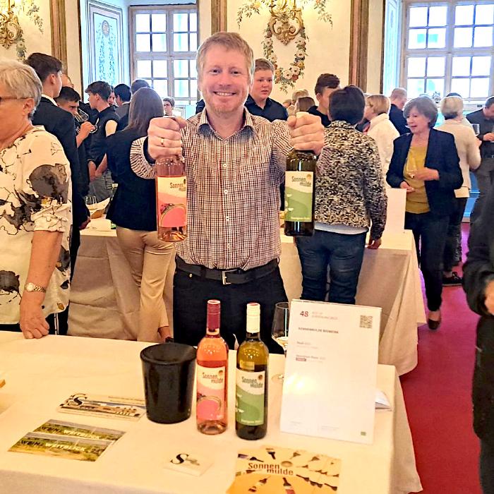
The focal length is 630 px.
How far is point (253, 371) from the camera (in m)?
1.146
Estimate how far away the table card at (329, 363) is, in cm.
120.6
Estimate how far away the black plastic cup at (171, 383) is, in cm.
123.4
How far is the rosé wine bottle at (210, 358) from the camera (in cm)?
116.5
